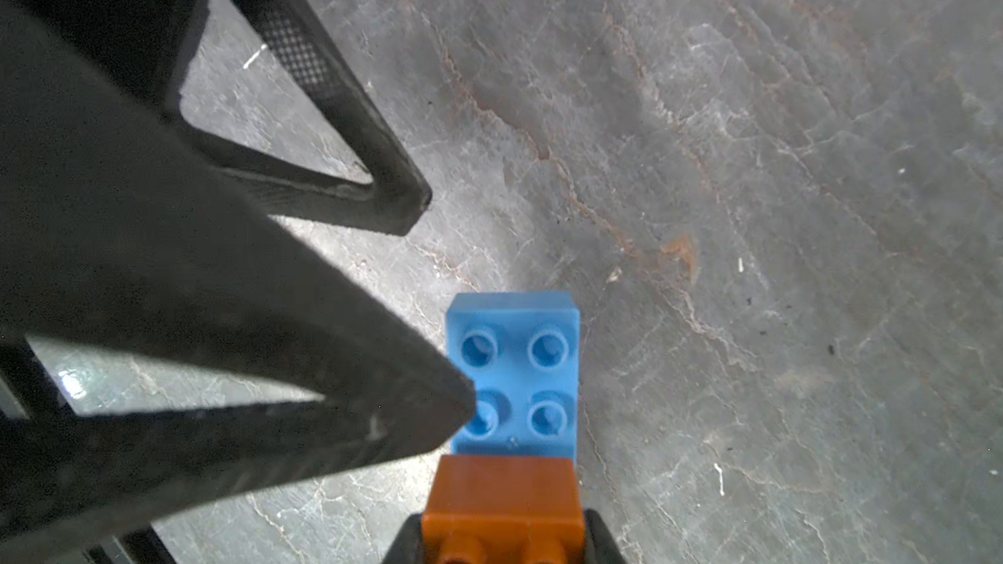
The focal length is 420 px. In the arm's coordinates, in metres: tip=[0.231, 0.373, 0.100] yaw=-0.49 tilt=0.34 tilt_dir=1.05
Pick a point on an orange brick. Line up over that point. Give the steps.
Orange brick: pixel (503, 505)
Spot straight below the gripper: (503, 533)
Gap right in the picture ~ -0.001 m
Gap up in the picture ~ 0.012 m
Picture right, in the arm's axes = (cos(yaw), sin(yaw)) = (cos(-0.49), sin(-0.49)) = (0.882, -0.471)
Picture up, in the arm's axes = (-sin(yaw), cos(yaw)) = (0.471, 0.882)
Move = gap right * picture right + gap up * picture up = -0.001 * (0.882, -0.471) + 0.012 * (0.471, 0.882) = (0.005, 0.011) m
Goal = tip + move = (0.231, 0.373) + (0.005, 0.011) = (0.236, 0.384) m
Length of the move = sqrt(0.005**2 + 0.011**2) = 0.012 m
Already lined up (within 0.02 m)? 0.012 < 0.02, so yes
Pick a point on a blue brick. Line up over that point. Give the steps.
Blue brick: pixel (512, 365)
Spot straight below the gripper: (503, 533)
Gap right in the picture ~ 0.002 m
Gap up in the picture ~ 0.034 m
Picture right, in the arm's axes = (cos(yaw), sin(yaw)) = (cos(-0.49), sin(-0.49)) = (0.882, -0.471)
Picture up, in the arm's axes = (-sin(yaw), cos(yaw)) = (0.471, 0.882)
Move = gap right * picture right + gap up * picture up = 0.002 * (0.882, -0.471) + 0.034 * (0.471, 0.882) = (0.018, 0.029) m
Goal = tip + move = (0.231, 0.373) + (0.018, 0.029) = (0.249, 0.402) m
Length of the move = sqrt(0.018**2 + 0.029**2) = 0.034 m
Already lined up (within 0.02 m)? 0.034 >= 0.02, so no
